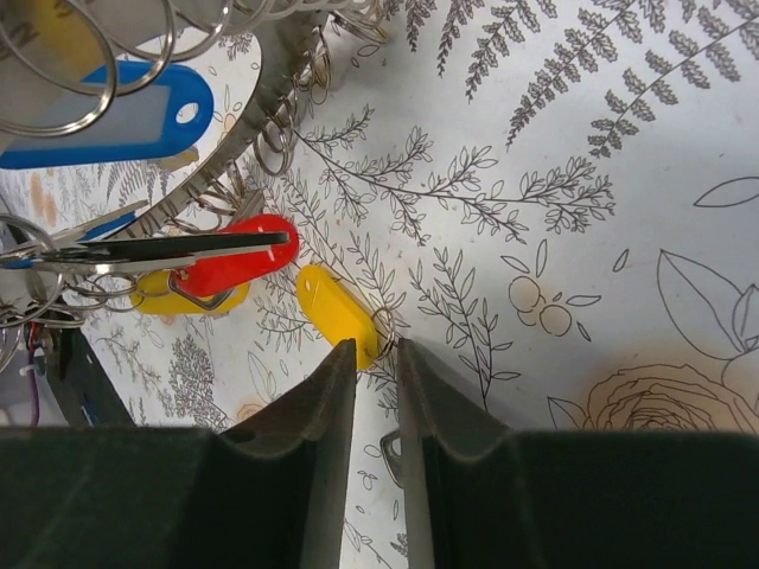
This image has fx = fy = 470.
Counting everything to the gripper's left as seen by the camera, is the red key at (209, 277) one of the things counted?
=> yes
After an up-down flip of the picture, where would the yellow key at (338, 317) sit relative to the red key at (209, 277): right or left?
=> right
